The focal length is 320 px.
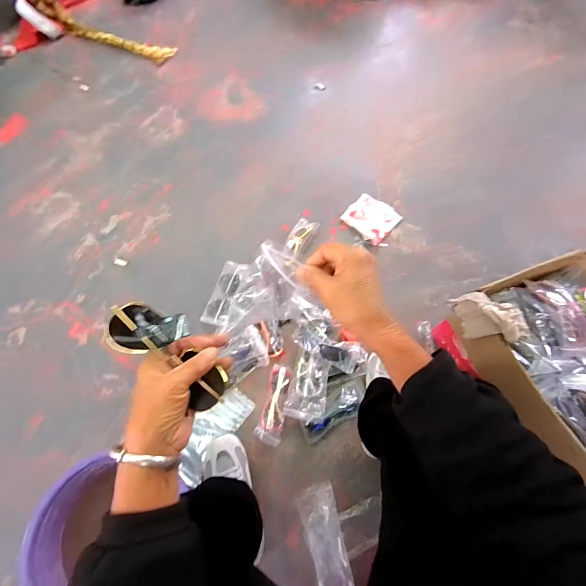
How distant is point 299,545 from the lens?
659 mm

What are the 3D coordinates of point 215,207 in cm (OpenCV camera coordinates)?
(-25.0, -27.7, 103.9)

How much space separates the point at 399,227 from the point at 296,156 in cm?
44.6

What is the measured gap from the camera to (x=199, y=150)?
1086 mm

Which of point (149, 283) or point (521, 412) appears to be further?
point (149, 283)

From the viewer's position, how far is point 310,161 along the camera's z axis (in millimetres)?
1124

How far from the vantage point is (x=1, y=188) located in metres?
1.055

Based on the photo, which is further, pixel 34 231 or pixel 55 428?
pixel 34 231

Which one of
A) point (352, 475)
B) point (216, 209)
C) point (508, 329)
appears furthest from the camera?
point (216, 209)

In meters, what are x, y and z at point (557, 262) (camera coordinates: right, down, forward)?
(0.536, -0.062, 0.652)

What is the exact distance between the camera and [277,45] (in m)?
1.359

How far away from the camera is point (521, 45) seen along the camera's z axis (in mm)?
1359

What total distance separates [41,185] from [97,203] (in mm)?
226

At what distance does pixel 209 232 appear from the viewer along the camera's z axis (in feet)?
3.319

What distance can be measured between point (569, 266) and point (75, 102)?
5.456 feet

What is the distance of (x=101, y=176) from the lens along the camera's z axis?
1.062 meters

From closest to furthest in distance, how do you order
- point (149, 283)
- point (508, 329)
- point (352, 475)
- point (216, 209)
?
1. point (508, 329)
2. point (352, 475)
3. point (149, 283)
4. point (216, 209)

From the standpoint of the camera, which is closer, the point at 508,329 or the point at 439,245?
the point at 508,329

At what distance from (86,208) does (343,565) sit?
3.834ft

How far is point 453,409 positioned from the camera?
0.280m

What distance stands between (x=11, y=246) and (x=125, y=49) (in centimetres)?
97.6

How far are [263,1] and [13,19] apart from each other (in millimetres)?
1091

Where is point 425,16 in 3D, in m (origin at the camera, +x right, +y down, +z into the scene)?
(0.635, -1.328, 1.547)
